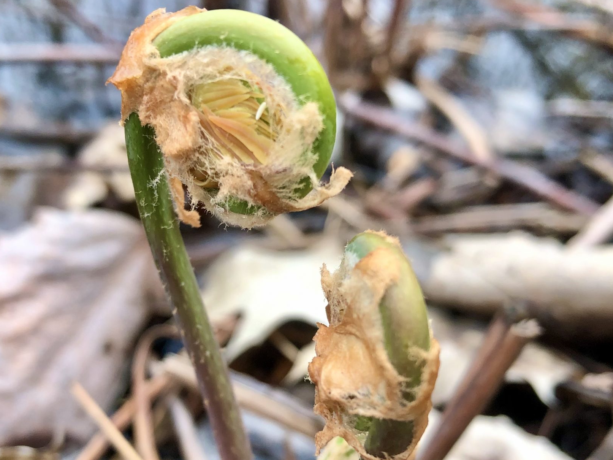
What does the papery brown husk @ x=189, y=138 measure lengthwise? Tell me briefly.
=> Around 2.3 centimeters, longest side.
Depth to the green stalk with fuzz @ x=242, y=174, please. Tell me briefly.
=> Maybe 9.3 centimeters.
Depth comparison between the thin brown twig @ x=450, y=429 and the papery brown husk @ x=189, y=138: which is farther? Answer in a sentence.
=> The thin brown twig is further away.
